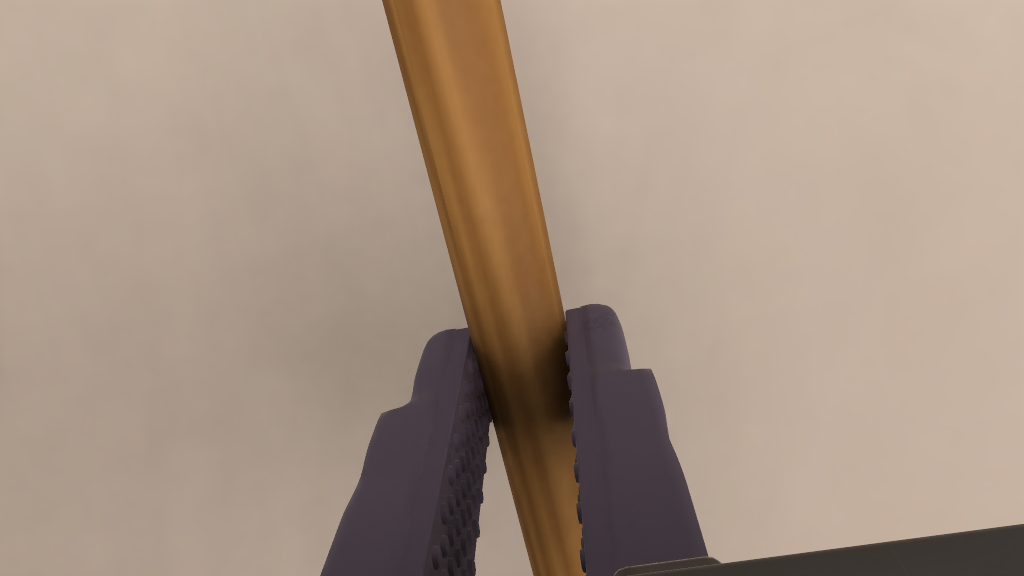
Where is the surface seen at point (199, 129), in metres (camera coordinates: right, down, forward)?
(-0.096, -0.049, 0.215)

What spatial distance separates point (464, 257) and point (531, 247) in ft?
0.041

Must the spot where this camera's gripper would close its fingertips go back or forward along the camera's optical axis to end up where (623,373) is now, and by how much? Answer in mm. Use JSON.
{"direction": "back", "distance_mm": 35}

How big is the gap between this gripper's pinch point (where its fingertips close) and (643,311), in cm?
9.3

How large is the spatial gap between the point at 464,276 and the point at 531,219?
1.7 cm

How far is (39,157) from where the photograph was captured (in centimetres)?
21.9

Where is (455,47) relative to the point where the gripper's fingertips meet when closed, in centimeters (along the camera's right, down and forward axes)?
(-1.3, -5.4, -3.8)

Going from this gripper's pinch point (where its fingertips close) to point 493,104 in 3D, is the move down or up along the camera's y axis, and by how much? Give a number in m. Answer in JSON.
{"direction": "up", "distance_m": 0.046}

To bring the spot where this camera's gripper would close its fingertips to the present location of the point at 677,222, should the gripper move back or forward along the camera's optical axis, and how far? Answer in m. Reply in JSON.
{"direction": "forward", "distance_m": 0.071}

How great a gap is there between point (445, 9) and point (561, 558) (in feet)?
0.378

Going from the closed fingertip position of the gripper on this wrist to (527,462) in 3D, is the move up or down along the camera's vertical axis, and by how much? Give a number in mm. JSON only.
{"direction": "down", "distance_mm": 21}

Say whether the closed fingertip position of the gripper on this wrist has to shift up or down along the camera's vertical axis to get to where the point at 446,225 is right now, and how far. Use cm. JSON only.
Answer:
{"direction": "up", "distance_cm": 2.7}

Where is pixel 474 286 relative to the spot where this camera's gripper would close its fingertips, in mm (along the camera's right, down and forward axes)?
(-10, -15, -20)

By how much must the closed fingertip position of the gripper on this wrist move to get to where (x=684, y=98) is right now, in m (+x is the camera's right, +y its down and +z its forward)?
(0.048, -0.072, 0.055)

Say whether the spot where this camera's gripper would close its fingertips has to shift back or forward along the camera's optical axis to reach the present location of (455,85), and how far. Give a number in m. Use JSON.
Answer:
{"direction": "back", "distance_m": 0.036}

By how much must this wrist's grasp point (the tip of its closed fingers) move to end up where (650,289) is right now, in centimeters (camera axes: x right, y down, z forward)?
(4.3, -1.5, 8.0)

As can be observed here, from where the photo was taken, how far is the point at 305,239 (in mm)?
228

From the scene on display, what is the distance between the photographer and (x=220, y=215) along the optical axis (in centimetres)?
22.6

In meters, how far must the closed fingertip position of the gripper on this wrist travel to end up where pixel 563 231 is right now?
0.081

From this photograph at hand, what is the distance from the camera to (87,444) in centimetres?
26.3
